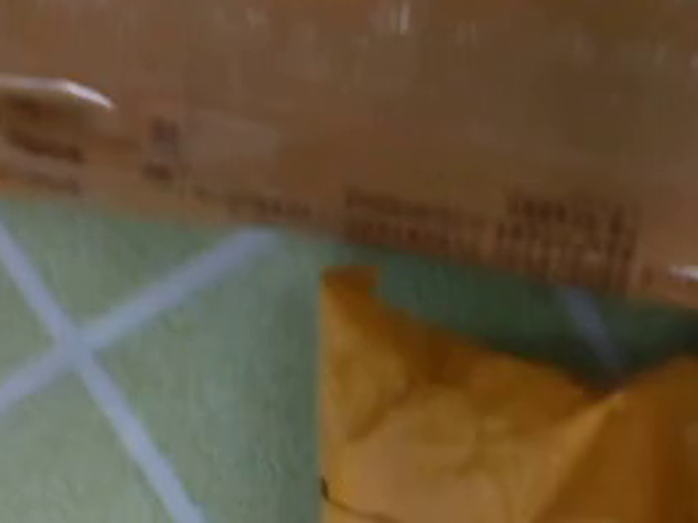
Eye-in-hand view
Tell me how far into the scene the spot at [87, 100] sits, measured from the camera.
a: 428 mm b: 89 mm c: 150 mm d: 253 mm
c
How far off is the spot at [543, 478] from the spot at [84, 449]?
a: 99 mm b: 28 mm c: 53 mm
c
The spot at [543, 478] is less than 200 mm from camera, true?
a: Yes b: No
a
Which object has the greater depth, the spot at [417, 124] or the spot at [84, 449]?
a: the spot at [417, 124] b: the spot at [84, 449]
b
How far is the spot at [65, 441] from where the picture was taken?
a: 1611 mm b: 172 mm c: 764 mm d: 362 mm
b
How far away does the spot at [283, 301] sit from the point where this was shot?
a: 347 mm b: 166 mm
b
